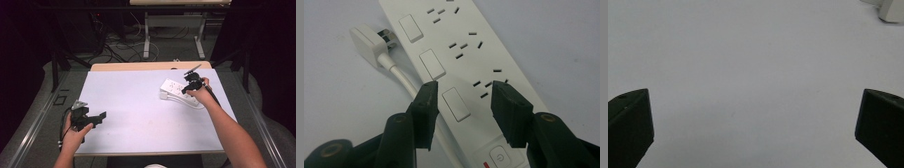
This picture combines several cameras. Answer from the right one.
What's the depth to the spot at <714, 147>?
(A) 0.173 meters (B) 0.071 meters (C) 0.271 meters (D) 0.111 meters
(A)
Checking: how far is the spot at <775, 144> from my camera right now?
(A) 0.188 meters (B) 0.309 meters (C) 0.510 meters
(A)
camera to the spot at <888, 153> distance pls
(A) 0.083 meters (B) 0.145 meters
(A)
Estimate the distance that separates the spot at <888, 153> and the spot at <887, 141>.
0.005 meters
